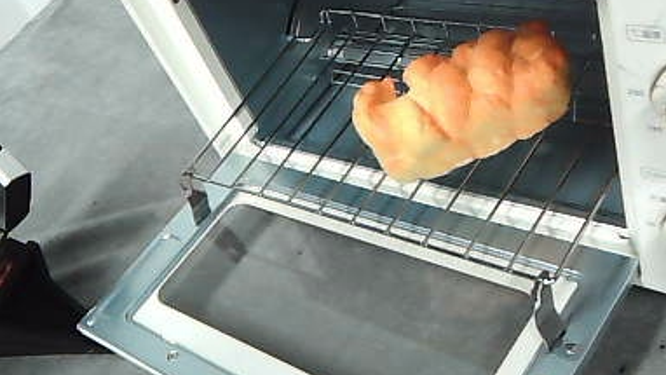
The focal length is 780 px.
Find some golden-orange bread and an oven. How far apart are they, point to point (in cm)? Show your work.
Golden-orange bread: pixel (476, 102), depth ≈ 37.5 cm
Oven: pixel (375, 321), depth ≈ 46.4 cm
Offset in the image plane ≈ 11.8 cm
Depth offset = 46.4 − 37.5 = 8.9 cm
Distance = √(offset in the image plane² + depth offset²) = √(11.8² + 8.9²) = 14.8 cm
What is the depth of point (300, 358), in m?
0.468
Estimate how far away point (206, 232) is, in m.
0.529
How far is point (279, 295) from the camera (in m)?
0.507
